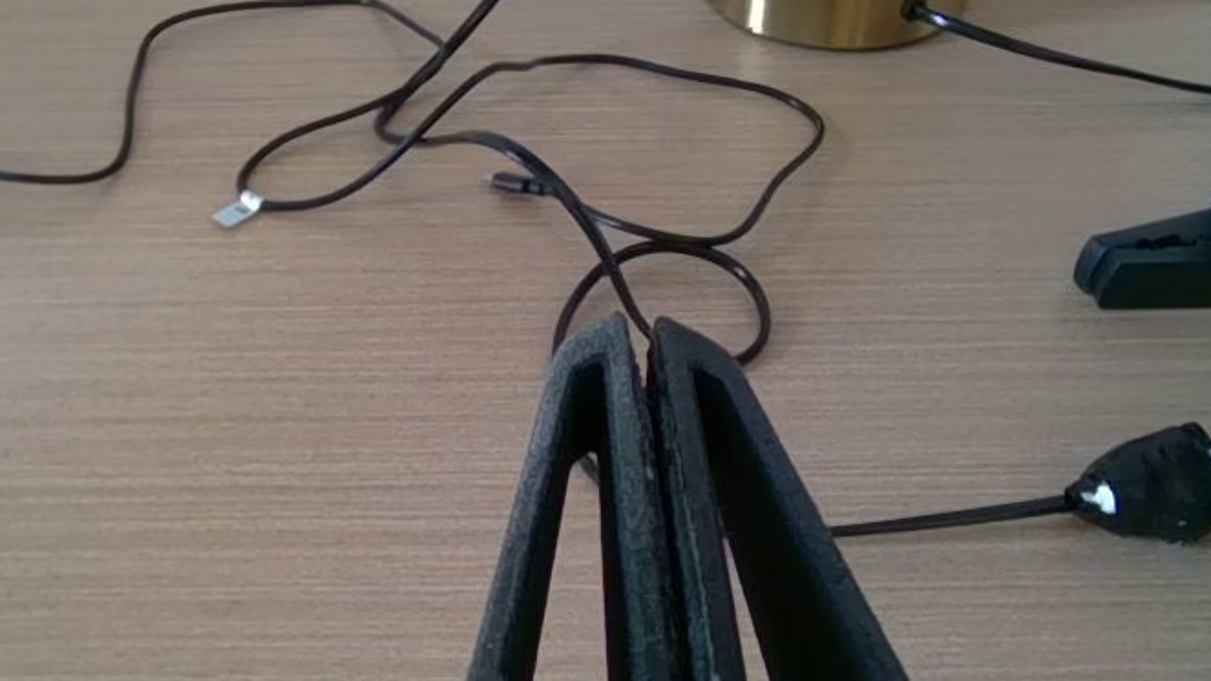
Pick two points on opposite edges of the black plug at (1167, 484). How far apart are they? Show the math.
Physical size ~ 3.2 cm
Opposite edges: (1144, 437), (1195, 538)
Size in the image = sqrt((1195 - 1144)**2 + (538 - 437)**2) = 113 px
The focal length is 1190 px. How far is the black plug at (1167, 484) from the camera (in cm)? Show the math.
Depth = focal length * physical size / size in the image = 1190 * 3.2 / 113 = 33.7 cm
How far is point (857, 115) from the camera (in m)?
0.48
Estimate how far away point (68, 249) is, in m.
0.44
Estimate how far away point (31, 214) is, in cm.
45.2
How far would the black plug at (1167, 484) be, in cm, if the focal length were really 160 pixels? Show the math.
Depth = focal length * physical size / size in the image = 160 * 3.2 / 113 = 4.5 cm
